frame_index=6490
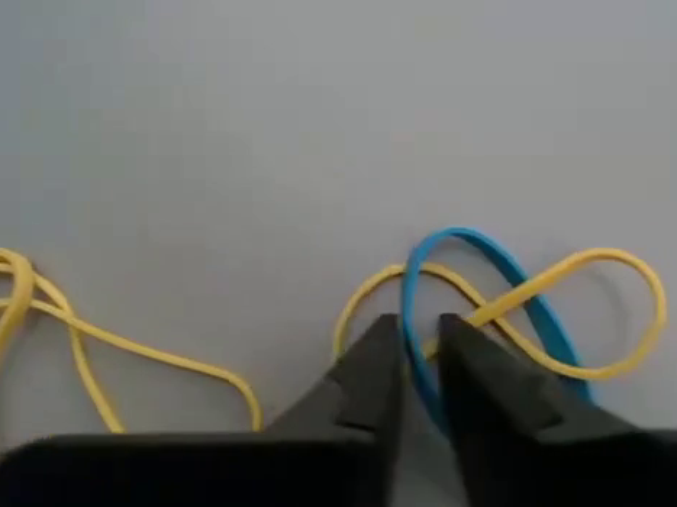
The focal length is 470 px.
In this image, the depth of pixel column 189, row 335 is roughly 114 mm.
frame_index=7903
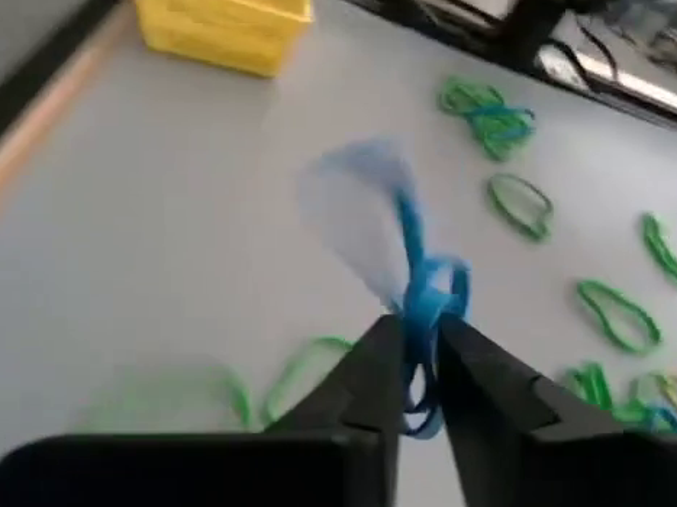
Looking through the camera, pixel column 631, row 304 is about 330 mm away.
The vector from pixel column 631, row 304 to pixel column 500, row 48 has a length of 328 mm.
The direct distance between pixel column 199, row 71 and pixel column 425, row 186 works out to 178 mm.
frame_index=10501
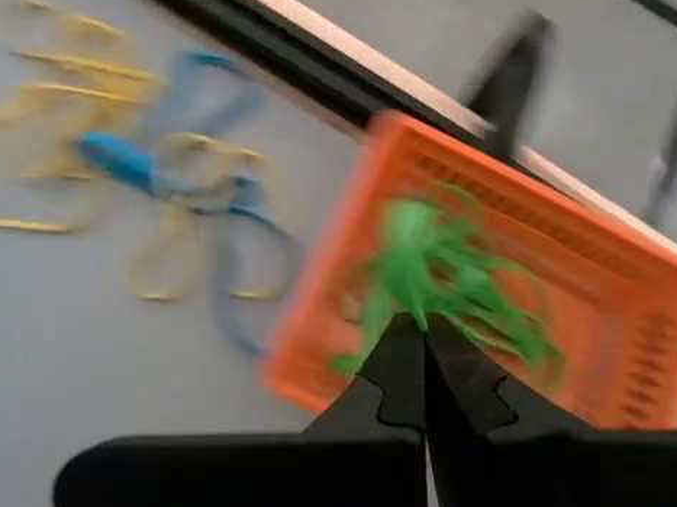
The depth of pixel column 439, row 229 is 213 mm.
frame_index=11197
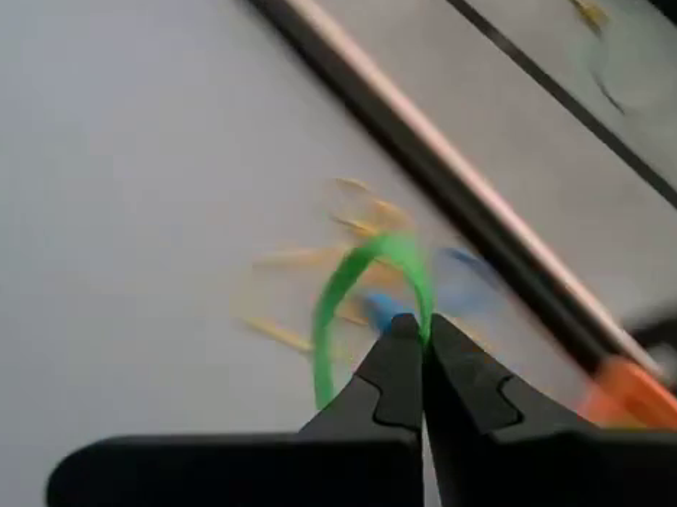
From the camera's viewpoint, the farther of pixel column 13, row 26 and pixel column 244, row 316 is pixel column 13, row 26.
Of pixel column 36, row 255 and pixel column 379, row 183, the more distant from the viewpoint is pixel column 379, row 183.
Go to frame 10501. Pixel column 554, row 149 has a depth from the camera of 1064 mm.
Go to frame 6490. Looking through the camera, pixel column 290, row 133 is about 122 mm away.
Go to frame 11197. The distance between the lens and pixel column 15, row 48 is 300 mm.
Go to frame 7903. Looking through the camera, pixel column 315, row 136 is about 331 mm away.
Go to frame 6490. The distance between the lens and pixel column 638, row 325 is 107 mm.
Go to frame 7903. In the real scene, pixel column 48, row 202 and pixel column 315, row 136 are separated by 166 mm, point to point.
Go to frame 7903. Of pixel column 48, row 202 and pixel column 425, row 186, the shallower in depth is pixel column 48, row 202.
